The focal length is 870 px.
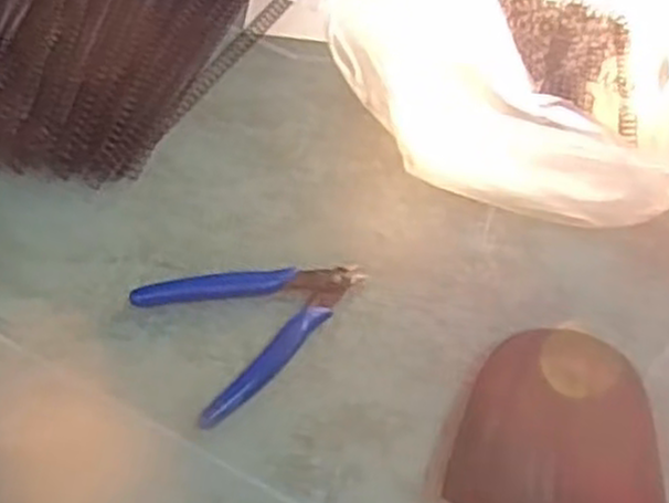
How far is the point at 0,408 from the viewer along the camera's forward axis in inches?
16.54

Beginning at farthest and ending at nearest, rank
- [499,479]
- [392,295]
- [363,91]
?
[363,91] → [392,295] → [499,479]

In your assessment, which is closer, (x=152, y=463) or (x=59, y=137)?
(x=152, y=463)

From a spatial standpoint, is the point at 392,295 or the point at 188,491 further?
the point at 392,295

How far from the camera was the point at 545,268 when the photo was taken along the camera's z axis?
508 mm

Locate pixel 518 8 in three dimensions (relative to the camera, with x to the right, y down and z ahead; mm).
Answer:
(134, -178, 633)

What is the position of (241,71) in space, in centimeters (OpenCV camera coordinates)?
(-6.4, -12.2, 58.1)

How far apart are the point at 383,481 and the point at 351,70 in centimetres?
24.9

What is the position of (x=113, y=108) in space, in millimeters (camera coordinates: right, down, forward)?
(-133, -86, 514)

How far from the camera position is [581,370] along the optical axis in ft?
1.41

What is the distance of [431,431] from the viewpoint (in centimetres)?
43.8

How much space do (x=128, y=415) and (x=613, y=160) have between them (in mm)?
284

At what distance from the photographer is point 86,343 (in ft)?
1.47

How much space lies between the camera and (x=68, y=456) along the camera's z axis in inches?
16.11

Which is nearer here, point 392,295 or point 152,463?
point 152,463

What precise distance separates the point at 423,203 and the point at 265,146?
10.6 cm

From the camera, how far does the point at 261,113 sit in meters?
0.56

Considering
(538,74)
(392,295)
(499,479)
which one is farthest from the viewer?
(538,74)

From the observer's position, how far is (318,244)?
50.1 centimetres

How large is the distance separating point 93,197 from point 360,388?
0.633 ft

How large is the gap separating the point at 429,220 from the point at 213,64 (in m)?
0.18

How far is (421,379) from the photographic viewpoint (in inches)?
17.91

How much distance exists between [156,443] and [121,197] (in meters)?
0.16
